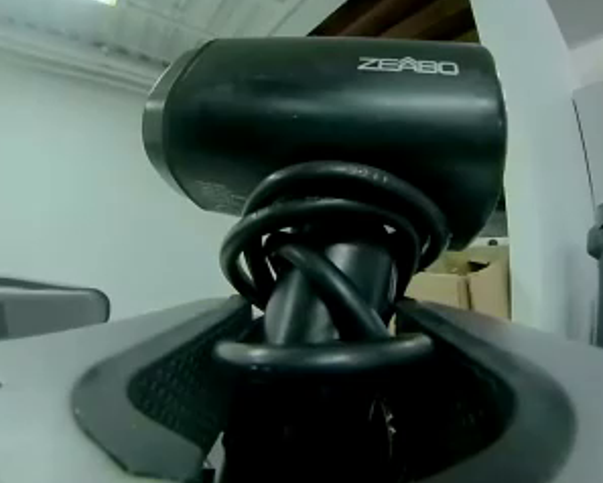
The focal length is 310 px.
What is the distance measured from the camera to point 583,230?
3.775 feet

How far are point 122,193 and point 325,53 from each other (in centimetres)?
287.2

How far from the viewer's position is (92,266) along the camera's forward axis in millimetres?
2374

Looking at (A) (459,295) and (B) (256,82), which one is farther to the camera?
(A) (459,295)

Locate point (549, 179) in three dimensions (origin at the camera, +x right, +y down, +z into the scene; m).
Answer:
(0.777, -0.146, 0.789)

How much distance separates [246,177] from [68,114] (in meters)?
2.98

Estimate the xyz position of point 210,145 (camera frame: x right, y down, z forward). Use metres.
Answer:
(-0.030, -0.030, 0.093)

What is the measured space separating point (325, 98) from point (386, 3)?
78.90 inches

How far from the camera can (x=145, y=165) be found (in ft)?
8.46

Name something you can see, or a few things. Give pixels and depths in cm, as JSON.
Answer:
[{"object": "hair dryer", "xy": [331, 126], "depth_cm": 8.3}]

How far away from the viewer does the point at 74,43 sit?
1896 mm

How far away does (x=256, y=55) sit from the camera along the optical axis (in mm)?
88

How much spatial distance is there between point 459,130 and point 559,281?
105.9 cm

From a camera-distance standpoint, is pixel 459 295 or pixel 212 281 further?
pixel 212 281

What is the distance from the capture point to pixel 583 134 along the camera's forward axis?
1.43 meters

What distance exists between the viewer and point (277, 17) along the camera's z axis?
5.335 ft

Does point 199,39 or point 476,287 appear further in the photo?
point 199,39

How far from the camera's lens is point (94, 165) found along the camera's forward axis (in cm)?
231.0
